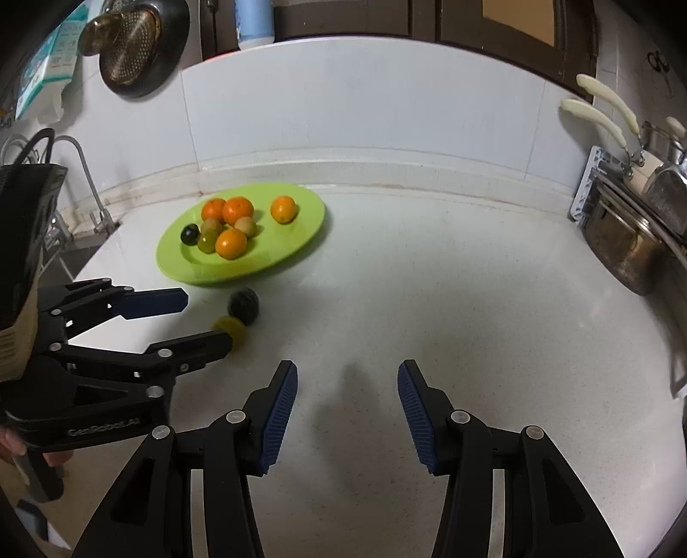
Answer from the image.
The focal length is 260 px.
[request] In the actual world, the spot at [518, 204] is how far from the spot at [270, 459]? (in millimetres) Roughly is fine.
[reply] 488 mm
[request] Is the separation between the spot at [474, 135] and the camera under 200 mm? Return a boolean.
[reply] false
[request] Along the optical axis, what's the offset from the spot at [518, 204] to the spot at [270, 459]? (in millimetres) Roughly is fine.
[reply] -303 mm
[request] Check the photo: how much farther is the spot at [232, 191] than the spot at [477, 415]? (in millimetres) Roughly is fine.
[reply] 196 mm
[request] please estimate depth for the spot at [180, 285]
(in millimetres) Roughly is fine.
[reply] 240 mm
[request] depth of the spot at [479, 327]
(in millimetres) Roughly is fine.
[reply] 204 mm
